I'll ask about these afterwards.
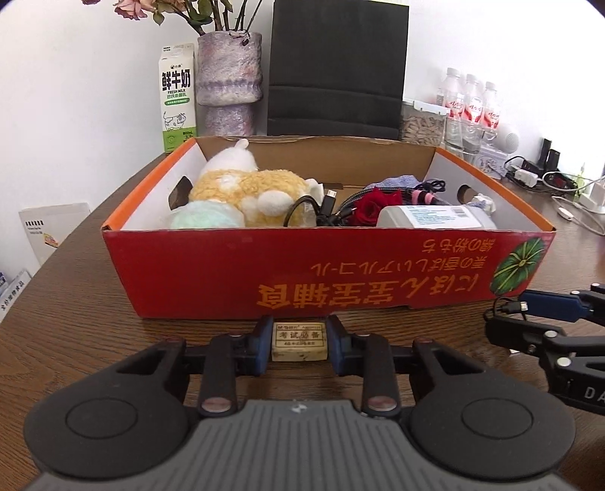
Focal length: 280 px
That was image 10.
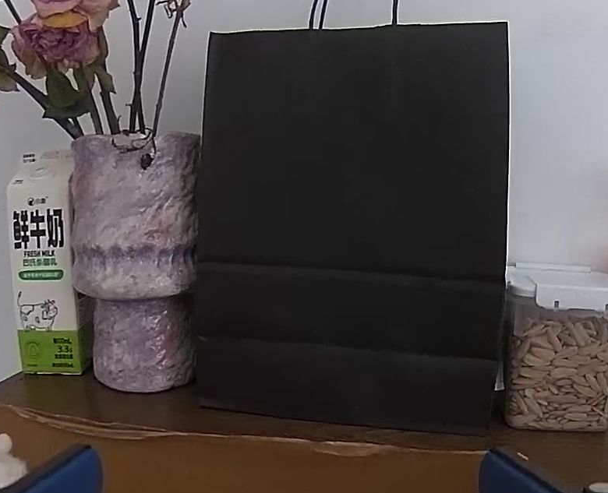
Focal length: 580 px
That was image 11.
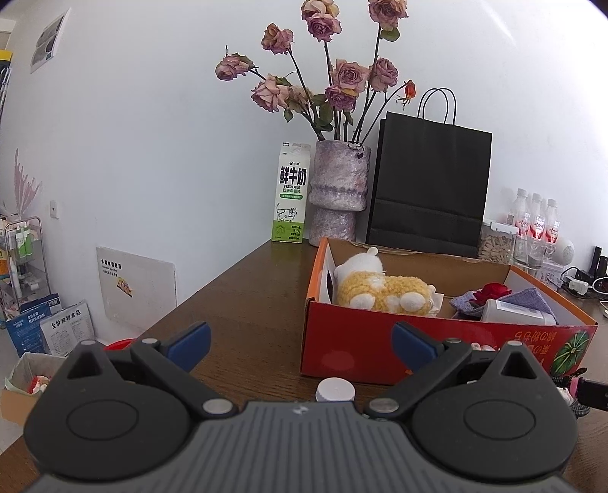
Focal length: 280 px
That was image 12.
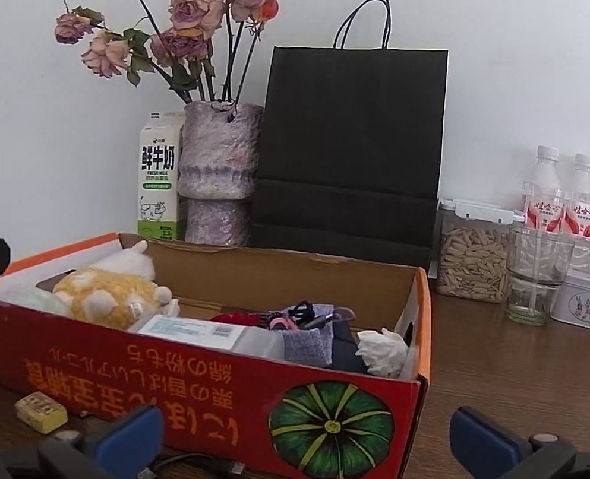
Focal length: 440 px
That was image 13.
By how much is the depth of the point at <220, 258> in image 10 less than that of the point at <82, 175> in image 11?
35.1 centimeters

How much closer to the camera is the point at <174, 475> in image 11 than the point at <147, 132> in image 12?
47.0 centimeters

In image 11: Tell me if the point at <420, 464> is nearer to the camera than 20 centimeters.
no

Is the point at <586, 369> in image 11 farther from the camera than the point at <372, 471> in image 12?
yes

